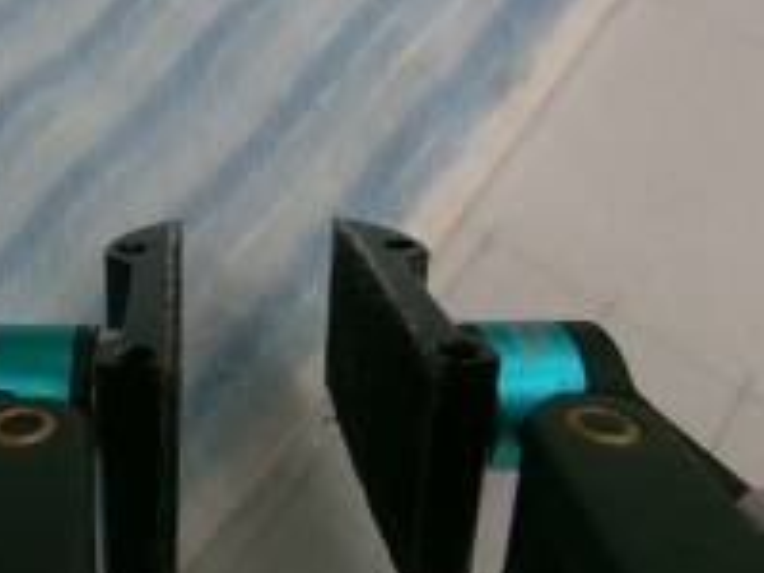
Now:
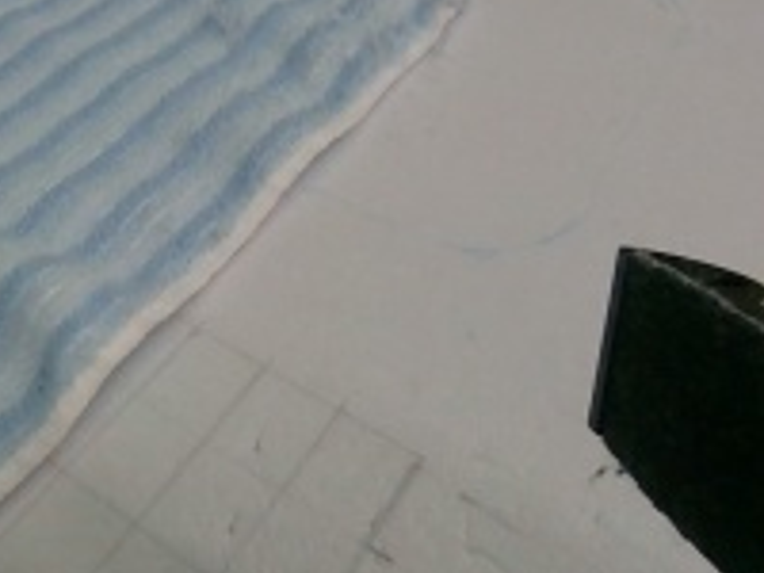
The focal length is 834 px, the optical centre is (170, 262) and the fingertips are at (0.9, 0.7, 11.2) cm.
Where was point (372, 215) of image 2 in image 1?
[760, 47]
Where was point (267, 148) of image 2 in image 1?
out of view
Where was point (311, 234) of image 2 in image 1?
[661, 80]
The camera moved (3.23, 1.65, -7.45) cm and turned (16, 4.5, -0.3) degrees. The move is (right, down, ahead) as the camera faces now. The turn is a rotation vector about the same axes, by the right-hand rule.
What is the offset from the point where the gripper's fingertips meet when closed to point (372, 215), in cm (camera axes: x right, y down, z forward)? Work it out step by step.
In image 1: (760, 47)
Lens distortion: small
Corrected for the turn = (760, 47) rotated by (-16, -4.5, 0.3) degrees = (652, 292)
Parallax in x = 652 - 372 = 280 px
Pixels from centre = 652 - 170 = 482 px
Depth = (focal length * move right - pixels from centre * move ahead) / parallax = (834 * 3.23 - 482 * (-7.45)) / 280 = (2693.82 - (-3590.9)) / 280 = 6284.72 / 280 = 22.4 cm
Right of the camera = (x - centre x) * depth / focal length = (372 - 170) * 22.4 / 834 = 5.4 cm
Down from the camera = (y - centre y) * depth / focal length = (215 - 262) * 22.4 / 834 = -1.3 cm
From the fingertips = (right, down, depth) - fingertips = (5.4, -1.3, 22.4) - (0.9, 0.7, 11.2) = (4.5, -2.0, 11.2) cm
Would closing now pinch that exact spot? no
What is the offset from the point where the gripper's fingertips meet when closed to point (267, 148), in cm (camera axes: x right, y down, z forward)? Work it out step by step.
In image 1: out of view, so can't triangulate
Depth ~ 24.5 cm
Right of the camera = (x - centre x) * depth / focal length = (267 - 170) * 24.5 / 834 = 2.8 cm
Down from the camera = (y - centre y) * depth / focal length = (148 - 262) * 24.5 / 834 = -3.3 cm
From the fingertips = (right, down, depth) - fingertips = (2.8, -3.3, 24.5) - (0.9, 0.7, 11.2) = (1.9, -4.0, 13.3) cm
Would closing now pinch that exact spot? no
